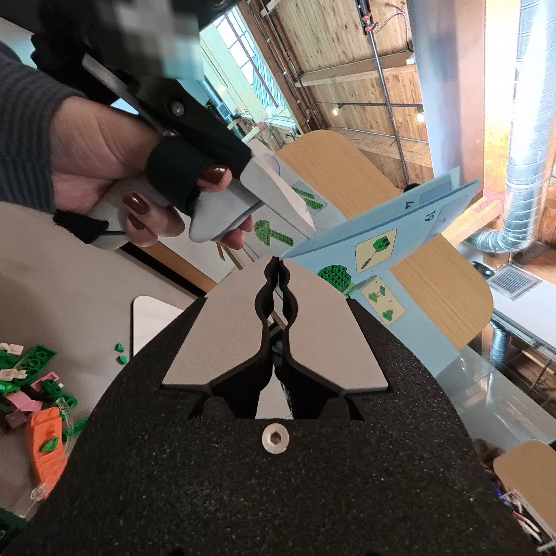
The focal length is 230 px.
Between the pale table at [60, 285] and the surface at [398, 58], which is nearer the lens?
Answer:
The pale table at [60, 285]
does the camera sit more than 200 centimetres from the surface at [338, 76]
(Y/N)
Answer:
Y
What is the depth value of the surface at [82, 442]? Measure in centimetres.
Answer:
Approx. 5.2 centimetres
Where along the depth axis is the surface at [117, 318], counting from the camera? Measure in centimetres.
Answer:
Approx. 28.3 centimetres
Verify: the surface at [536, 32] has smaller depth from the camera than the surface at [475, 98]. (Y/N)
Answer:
Y
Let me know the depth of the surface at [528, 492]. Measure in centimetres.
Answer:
Approx. 91.8 centimetres
